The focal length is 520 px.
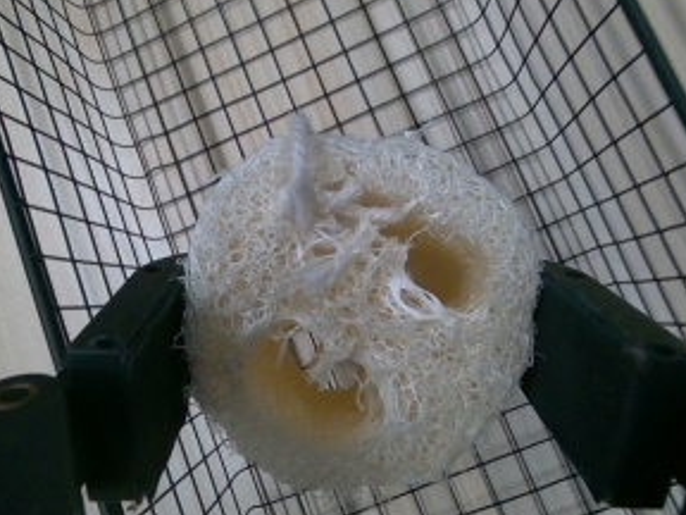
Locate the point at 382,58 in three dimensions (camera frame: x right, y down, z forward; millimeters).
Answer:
(14, -75, 195)

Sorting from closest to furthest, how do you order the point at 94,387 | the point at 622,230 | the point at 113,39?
1. the point at 94,387
2. the point at 622,230
3. the point at 113,39

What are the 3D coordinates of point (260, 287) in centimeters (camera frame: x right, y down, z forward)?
(-1.1, 0.4, 7.0)

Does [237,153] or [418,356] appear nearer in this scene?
[418,356]

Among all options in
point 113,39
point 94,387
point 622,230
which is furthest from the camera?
point 113,39

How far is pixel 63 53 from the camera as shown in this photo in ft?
0.681

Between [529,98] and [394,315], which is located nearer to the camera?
[394,315]

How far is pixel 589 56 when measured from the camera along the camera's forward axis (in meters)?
0.188

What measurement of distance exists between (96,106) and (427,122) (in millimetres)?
133

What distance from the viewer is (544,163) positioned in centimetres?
18.6

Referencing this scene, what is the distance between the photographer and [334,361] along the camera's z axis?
0.073 m

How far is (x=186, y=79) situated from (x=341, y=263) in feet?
0.528

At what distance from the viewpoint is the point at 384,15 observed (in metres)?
0.196

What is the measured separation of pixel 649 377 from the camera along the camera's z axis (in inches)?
2.63

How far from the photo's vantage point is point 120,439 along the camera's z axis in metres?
0.066

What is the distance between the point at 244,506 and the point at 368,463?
137mm

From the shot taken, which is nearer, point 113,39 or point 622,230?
point 622,230

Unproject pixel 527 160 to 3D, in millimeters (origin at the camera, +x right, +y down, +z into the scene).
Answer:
(65, -34, 187)

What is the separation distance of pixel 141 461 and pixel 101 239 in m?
0.151

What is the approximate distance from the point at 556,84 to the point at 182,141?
140 millimetres

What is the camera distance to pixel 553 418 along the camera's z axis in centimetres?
8.5

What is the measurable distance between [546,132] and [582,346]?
129 millimetres

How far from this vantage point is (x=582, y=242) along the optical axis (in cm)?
18.4
